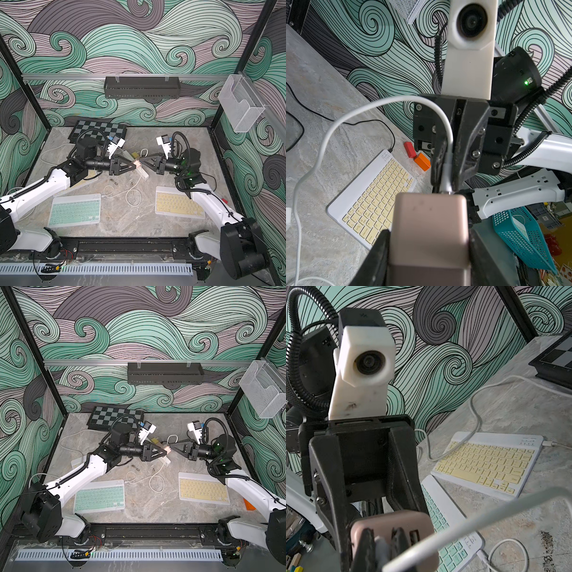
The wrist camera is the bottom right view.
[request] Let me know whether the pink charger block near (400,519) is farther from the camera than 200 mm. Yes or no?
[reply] No.
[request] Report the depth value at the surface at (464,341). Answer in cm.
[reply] 77.5 cm.
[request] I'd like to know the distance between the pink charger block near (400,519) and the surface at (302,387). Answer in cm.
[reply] 17.4 cm.
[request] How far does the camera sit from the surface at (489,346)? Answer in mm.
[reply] 809 mm.
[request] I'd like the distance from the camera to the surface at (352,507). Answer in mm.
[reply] 146 mm.
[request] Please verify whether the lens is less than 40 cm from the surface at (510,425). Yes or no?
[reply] No.
